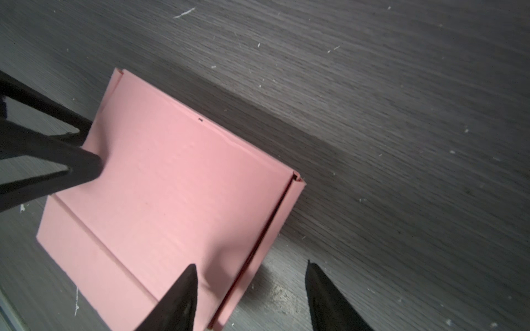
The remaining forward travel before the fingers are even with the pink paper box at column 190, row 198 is 3.0 cm.
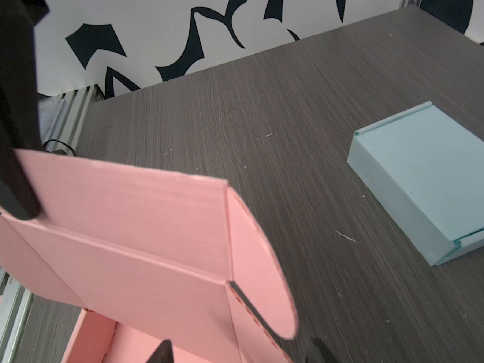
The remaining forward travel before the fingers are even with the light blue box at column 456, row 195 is 14.3 cm.
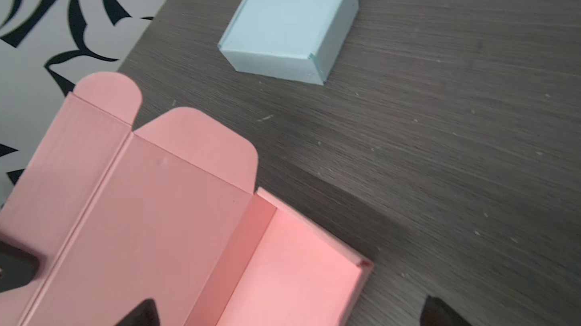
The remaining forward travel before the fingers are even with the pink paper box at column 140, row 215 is 9.4 cm.
